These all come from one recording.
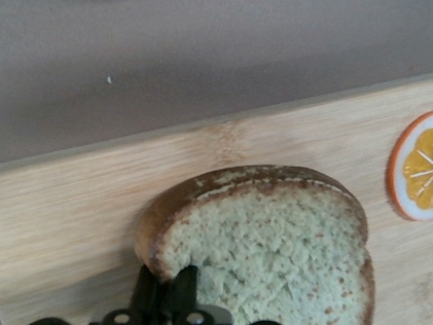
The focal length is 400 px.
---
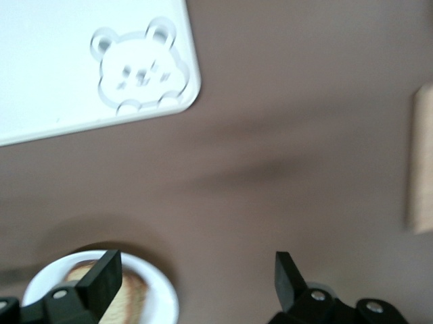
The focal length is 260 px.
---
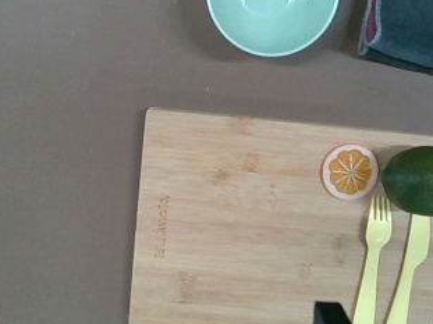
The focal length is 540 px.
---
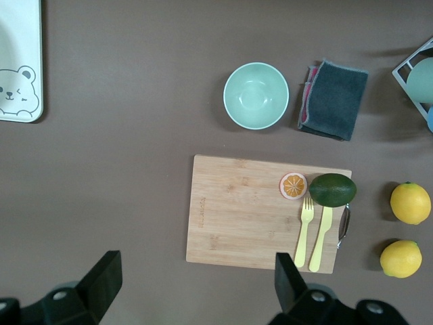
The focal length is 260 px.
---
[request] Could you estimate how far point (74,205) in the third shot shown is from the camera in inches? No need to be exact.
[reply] 22 in
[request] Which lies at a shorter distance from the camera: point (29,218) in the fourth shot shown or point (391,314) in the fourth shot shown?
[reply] point (391,314) in the fourth shot shown
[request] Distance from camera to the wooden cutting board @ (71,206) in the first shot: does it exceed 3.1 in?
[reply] yes
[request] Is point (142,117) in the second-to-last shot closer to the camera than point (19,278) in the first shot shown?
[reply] no
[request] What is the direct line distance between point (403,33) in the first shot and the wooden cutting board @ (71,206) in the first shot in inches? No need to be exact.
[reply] 7 in
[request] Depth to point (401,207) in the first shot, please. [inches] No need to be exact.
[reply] 8 in
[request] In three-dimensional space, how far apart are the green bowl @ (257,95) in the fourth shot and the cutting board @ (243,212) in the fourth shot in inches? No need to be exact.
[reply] 10 in
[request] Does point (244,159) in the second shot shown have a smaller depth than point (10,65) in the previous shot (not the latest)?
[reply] yes
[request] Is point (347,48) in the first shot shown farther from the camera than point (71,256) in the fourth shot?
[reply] no
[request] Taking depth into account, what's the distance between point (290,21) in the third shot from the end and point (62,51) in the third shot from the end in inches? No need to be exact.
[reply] 11 in
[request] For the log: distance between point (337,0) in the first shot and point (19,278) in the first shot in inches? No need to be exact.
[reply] 7 in
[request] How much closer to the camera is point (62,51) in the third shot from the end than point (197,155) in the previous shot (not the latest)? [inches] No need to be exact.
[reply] 9 in
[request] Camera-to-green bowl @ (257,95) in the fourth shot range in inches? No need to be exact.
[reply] 20 in
